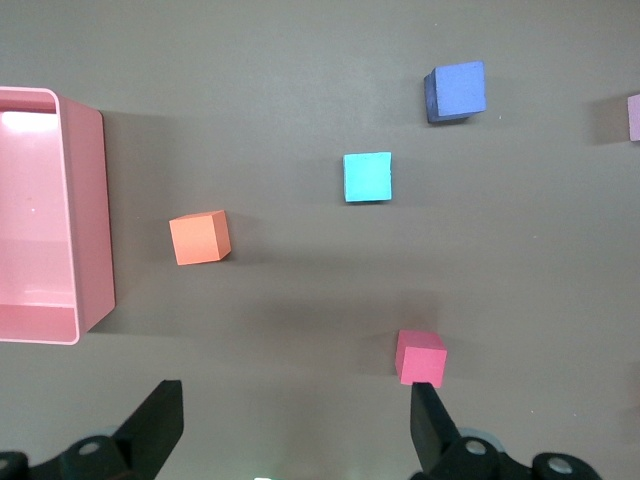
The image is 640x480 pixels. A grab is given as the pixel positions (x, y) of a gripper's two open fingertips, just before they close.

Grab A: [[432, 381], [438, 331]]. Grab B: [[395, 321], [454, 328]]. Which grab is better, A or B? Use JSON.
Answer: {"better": "A", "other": "misses"}

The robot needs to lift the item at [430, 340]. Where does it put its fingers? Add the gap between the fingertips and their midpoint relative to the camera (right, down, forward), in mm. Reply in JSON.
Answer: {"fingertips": [[391, 368], [446, 342]], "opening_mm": 89, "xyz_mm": [141, 164, 571]}

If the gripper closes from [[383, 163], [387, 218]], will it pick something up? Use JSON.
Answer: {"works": false, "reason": "finger_hits_object"}

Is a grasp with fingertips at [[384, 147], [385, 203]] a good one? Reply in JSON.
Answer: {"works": true}

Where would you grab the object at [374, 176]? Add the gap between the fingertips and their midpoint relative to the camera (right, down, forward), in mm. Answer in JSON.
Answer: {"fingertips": [[336, 178], [394, 175]], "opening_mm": 79, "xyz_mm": [57, -92, 528]}

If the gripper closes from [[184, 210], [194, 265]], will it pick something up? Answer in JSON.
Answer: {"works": true}

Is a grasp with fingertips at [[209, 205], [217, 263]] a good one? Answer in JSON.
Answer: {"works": true}

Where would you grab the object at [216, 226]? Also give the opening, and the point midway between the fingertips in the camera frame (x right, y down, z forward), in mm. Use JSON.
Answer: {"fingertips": [[188, 208], [220, 264]], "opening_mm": 90, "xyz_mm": [-168, -11, 548]}

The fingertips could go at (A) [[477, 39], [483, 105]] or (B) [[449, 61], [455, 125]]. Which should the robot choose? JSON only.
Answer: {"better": "B", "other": "finger_hits_object"}

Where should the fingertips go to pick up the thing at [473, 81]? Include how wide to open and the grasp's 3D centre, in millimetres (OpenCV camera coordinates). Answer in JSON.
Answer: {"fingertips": [[448, 60], [458, 126]], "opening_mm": 84, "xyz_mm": [169, -195, 498]}

